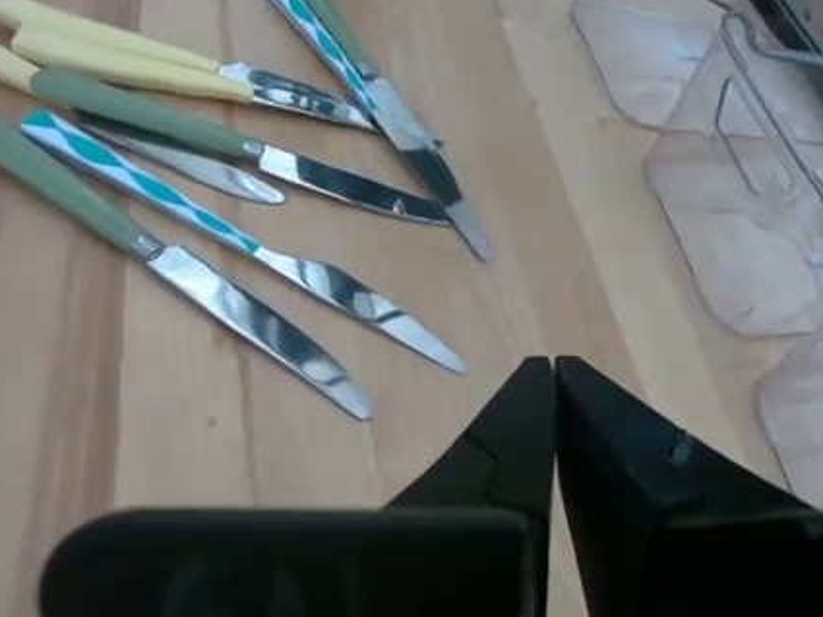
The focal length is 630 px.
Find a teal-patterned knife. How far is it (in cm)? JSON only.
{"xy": [320, 279], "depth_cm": 29.2}
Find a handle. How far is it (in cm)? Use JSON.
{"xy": [45, 45], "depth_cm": 30.0}
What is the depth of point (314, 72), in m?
0.37
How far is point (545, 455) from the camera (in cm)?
7.0
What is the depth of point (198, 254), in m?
0.28
